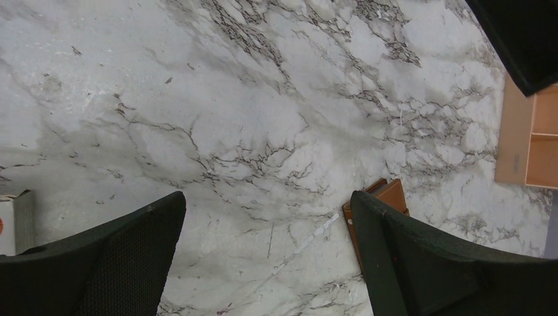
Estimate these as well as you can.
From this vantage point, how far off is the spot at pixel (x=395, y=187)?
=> ~31.4 cm
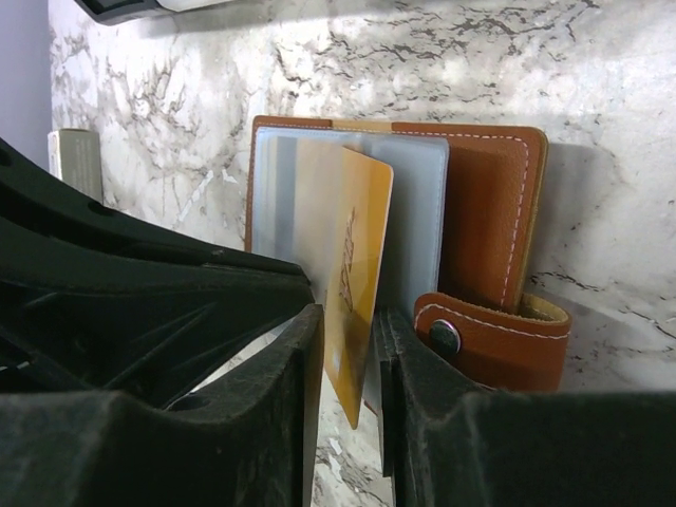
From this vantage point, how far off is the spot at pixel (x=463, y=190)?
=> ~12.4 cm
